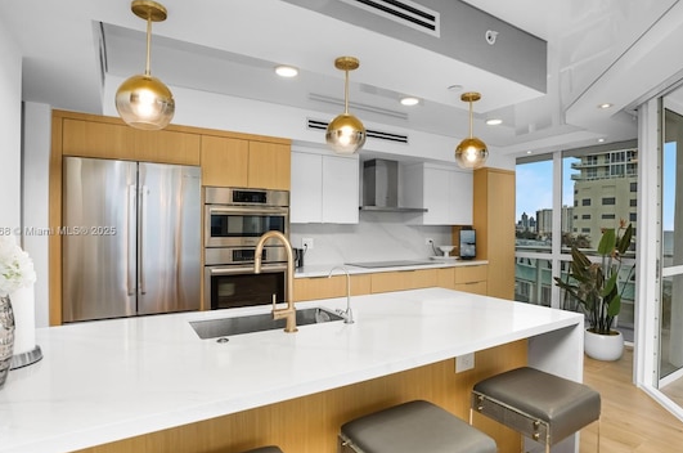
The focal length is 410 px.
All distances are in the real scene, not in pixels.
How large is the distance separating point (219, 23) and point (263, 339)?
129cm

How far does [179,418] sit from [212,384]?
156mm

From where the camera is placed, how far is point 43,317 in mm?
2837

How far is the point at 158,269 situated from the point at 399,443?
7.82 ft

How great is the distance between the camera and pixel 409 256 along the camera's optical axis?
5358 millimetres

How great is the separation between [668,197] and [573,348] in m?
1.96

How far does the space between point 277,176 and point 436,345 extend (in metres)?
2.60

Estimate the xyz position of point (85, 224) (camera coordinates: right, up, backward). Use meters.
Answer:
(-1.74, 0.01, -2.93)

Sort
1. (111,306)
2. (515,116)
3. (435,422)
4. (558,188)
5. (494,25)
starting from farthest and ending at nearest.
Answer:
1. (558,188)
2. (515,116)
3. (111,306)
4. (494,25)
5. (435,422)

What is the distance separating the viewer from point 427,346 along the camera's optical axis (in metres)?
1.53

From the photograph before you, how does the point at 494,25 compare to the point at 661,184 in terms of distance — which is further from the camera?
the point at 661,184

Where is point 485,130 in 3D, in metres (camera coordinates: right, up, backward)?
(1.61, 1.07, -4.56)

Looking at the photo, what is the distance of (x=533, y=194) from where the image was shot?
18.1 ft

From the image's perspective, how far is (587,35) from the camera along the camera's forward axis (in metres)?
2.34

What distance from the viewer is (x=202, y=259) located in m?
3.39

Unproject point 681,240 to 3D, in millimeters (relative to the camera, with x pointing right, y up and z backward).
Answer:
(2673, -107, -3125)

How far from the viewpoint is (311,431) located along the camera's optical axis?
161cm

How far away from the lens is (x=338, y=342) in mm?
1591

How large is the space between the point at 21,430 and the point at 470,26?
7.51 feet

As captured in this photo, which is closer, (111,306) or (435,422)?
(435,422)

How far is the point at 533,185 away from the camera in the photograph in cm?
554

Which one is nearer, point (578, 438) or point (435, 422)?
point (435, 422)

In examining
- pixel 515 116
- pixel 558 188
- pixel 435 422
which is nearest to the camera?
pixel 435 422
